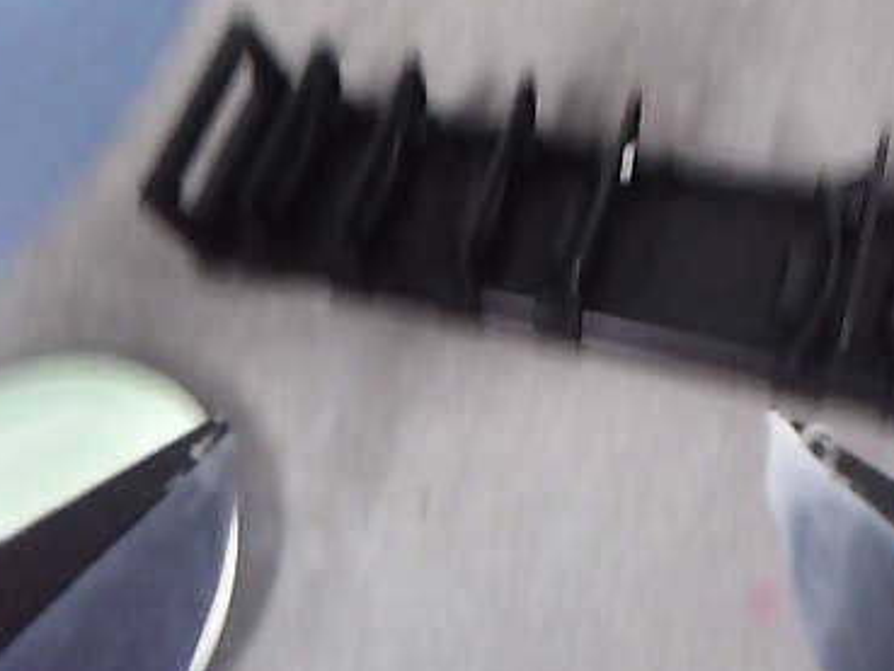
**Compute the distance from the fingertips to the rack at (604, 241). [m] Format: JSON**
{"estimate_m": 0.437}

